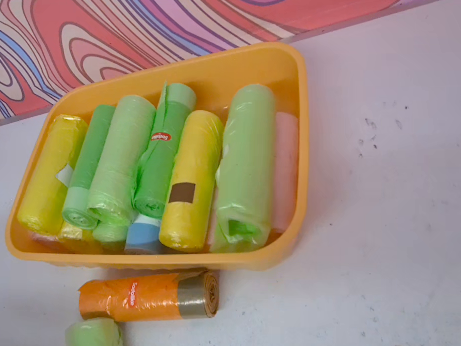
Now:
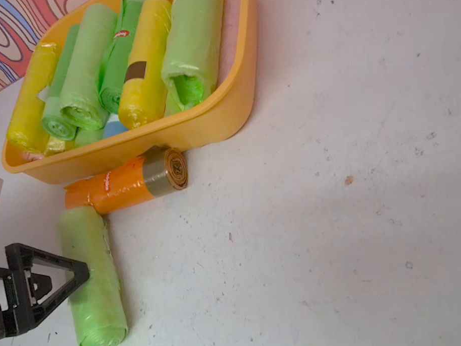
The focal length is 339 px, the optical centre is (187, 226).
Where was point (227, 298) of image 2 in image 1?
out of view
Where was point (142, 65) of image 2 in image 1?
[190, 188]
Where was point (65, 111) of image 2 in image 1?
[93, 209]
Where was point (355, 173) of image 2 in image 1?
[404, 344]
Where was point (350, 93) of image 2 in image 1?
[396, 252]
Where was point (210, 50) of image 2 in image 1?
[269, 193]
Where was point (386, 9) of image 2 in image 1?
[431, 172]
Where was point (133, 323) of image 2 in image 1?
out of view
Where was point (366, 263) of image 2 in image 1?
out of view
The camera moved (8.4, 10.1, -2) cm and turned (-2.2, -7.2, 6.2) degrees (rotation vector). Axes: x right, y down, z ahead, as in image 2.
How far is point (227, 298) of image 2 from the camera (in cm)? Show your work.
In image 1: out of view, so can't triangulate
Depth by eye ≈ 30.5 cm
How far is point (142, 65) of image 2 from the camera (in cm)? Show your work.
In image 1: (190, 188)
Lens distortion: small, but non-square pixels can throw off triangulation
Depth by eye ≈ 34.1 cm
